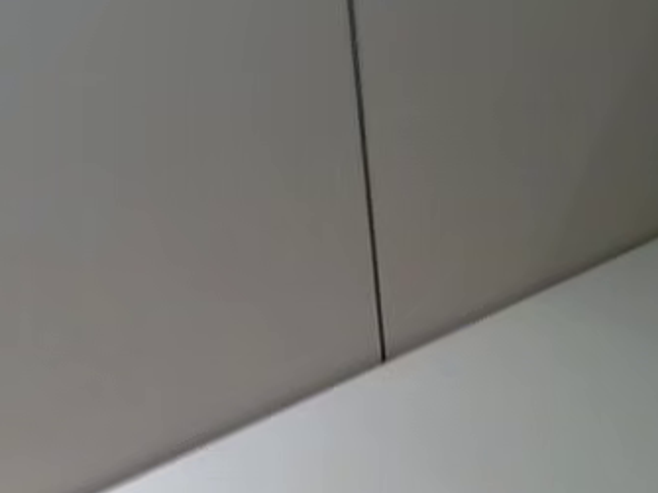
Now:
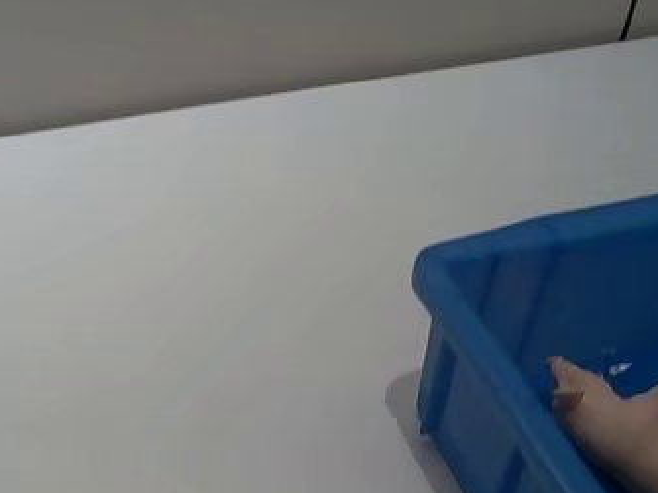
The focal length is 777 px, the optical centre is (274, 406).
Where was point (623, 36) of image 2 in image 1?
[383, 357]
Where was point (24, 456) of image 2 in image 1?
out of view
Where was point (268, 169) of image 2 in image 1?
out of view
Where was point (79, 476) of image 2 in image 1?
out of view
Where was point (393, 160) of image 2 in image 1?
out of view
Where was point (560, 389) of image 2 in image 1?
out of view
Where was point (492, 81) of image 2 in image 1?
[284, 431]
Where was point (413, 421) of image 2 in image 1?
out of view
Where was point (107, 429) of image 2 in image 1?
out of view
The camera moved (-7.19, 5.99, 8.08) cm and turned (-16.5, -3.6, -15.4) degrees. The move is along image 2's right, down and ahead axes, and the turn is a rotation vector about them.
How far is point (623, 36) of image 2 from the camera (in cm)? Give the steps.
Match in image 1: (383, 357)
Lens distortion: small
Corrected for the turn = (383, 357) rotated by (16.5, 3.6, 15.4) degrees = (482, 163)
Disparity in x = 482 - 623 = -141 px
Pixels from centre = 482 - 274 = 208 px
Depth = (focal length * move right - pixels from centre * move ahead) / disparity = (777 * (-7.19) - 208 * 8.08) / (-141) = (-5586.63 - 1680.64) / (-141) = -7267.27 / (-141) = 51.5 cm
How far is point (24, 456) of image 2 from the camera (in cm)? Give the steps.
Match in image 1: out of view, so can't triangulate
Estimated depth ≈ 26.8 cm
